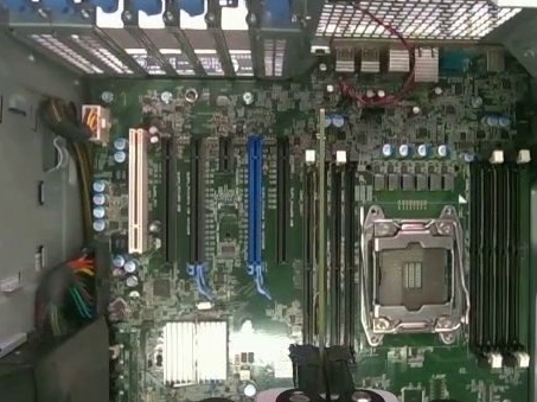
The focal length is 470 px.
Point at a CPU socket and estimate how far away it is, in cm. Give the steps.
Position in the image: (413, 291)
Opposite edges: (412, 219), (415, 332)
Apparent span = sqrt((415 - 412)^2 + (332 - 219)^2) = 113 px
Actual span ≈ 8.3 cm
Distance = focal length * actual span / apparent span = 470 * 8.3 / 113 = 34.5 cm
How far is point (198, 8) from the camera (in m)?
0.224
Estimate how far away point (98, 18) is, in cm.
23.0
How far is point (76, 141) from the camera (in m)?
0.287
